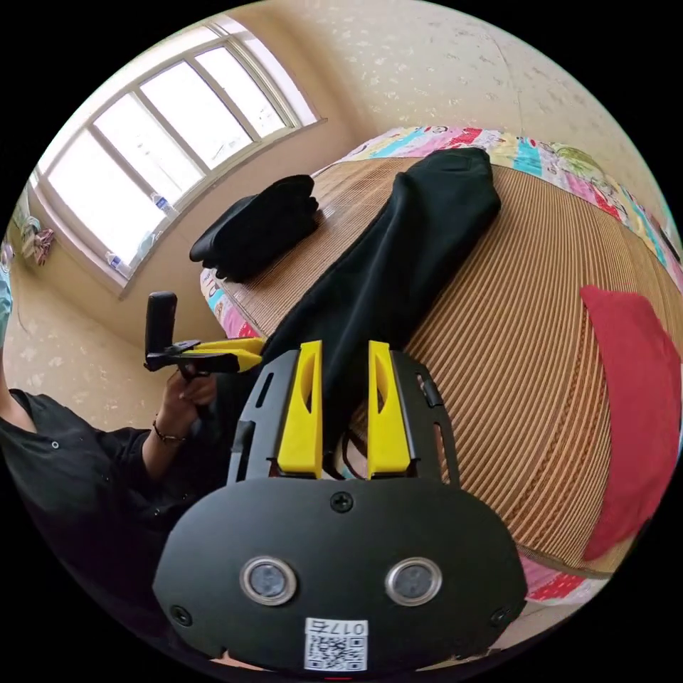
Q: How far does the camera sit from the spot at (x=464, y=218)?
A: About 0.221 m.
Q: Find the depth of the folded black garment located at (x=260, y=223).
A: About 0.395 m.
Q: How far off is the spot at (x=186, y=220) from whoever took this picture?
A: About 0.805 m.
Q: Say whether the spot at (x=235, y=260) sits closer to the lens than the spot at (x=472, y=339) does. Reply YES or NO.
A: NO.
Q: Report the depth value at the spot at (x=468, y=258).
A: About 0.225 m.
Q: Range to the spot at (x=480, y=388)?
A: About 0.159 m.
